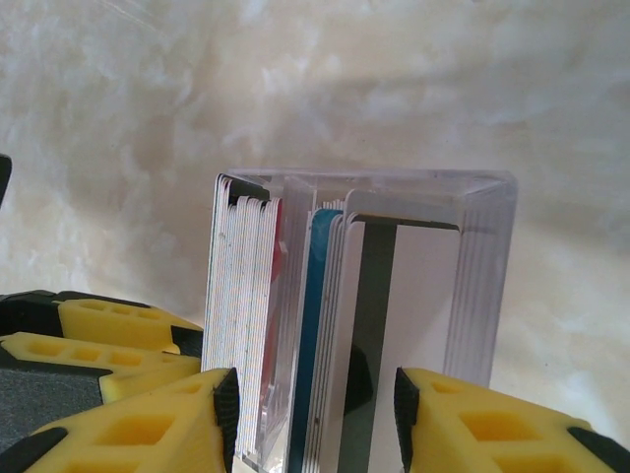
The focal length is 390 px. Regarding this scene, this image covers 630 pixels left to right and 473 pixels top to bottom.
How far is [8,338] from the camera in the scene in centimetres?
12.3

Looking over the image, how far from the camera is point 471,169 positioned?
0.475 feet

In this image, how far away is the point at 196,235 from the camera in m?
0.215

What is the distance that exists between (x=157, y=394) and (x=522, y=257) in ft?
0.405

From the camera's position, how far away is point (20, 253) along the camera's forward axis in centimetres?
31.2

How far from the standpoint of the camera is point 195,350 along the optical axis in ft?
0.556

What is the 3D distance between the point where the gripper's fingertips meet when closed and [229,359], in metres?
0.044

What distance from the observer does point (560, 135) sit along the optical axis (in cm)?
13.1

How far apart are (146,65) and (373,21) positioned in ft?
0.484

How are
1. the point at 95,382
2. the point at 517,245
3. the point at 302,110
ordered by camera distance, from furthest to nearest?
the point at 302,110
the point at 517,245
the point at 95,382

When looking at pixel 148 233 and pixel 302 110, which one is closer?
pixel 302 110

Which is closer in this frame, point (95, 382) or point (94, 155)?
point (95, 382)

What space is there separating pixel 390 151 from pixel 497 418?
114 millimetres

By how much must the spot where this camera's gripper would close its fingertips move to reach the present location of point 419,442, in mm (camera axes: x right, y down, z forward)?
(20, 4, -18)

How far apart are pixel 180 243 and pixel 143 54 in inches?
4.74

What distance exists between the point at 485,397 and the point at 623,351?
8.3 centimetres

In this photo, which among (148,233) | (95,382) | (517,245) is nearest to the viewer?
(95,382)

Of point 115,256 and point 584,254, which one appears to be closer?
point 584,254

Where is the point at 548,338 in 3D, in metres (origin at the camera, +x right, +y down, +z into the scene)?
(0.081, 0.034, 0.133)

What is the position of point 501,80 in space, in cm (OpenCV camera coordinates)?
(6.8, -5.8, 14.0)

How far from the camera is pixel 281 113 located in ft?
0.613

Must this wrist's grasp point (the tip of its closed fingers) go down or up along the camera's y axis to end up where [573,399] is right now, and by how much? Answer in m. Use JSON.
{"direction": "down", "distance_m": 0.018}

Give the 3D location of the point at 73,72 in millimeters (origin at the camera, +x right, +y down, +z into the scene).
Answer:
(-173, -120, 273)

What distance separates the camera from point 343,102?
17.1cm

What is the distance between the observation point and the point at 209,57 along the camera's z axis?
20.9cm

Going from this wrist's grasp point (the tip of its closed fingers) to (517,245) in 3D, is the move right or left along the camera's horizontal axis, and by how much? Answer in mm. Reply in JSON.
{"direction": "right", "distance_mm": 72}

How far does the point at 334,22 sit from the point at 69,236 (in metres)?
0.234
